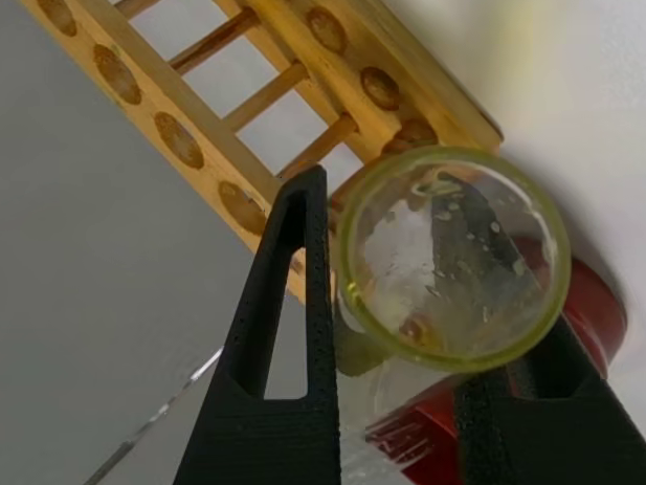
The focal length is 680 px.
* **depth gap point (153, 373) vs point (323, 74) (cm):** 13.1
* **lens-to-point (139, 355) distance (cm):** 39.9
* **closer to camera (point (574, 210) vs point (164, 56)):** point (574, 210)
